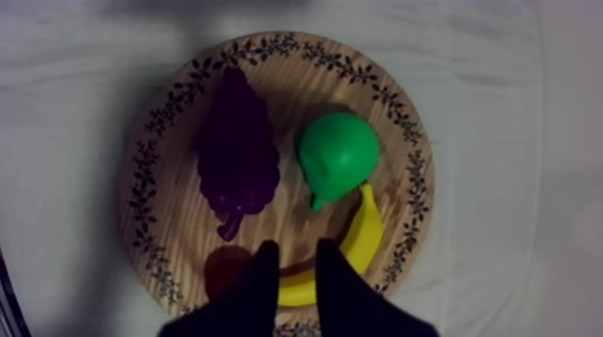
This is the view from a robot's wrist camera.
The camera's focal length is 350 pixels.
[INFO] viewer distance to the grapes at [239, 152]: 25 centimeters
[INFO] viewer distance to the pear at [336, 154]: 26 centimeters
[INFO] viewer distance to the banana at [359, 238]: 31 centimeters
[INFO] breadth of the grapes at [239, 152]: 6 centimeters
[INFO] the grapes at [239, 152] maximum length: 11 centimeters
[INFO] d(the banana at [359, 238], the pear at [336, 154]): 9 centimeters
